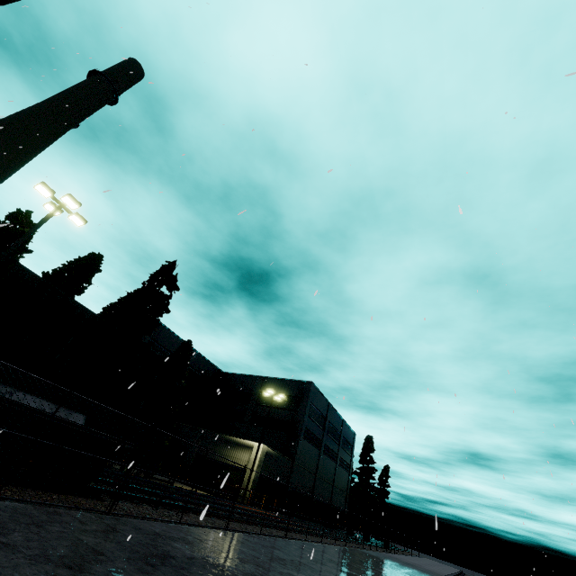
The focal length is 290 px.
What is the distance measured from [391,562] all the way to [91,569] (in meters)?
23.1

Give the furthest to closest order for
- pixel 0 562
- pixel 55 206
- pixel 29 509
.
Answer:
1. pixel 55 206
2. pixel 29 509
3. pixel 0 562

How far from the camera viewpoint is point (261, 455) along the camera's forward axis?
28703mm

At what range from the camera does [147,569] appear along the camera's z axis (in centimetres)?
436

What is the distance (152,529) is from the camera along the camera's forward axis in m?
6.78

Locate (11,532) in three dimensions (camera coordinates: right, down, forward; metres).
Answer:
(-3.87, 3.42, 4.03)

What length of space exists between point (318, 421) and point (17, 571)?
42738 millimetres

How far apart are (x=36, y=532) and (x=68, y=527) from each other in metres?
0.82

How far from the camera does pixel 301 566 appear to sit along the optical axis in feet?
27.4

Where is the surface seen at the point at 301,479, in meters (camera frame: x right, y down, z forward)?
(1.76, 24.13, 36.34)

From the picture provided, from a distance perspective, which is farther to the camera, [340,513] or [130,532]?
[340,513]

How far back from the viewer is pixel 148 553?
509 cm

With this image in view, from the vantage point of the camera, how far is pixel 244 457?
95.7 ft

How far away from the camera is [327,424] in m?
44.0

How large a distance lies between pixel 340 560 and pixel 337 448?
128ft

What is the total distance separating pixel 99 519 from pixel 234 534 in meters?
5.62

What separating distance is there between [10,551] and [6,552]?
2.5 inches

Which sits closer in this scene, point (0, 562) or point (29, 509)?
point (0, 562)

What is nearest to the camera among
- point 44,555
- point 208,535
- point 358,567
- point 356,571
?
point 44,555

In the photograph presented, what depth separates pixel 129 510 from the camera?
26.7 ft

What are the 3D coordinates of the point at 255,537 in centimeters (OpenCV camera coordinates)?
(-121, 921, 1062)

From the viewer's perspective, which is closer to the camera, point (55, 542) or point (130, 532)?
point (55, 542)

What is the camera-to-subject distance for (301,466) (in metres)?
36.0
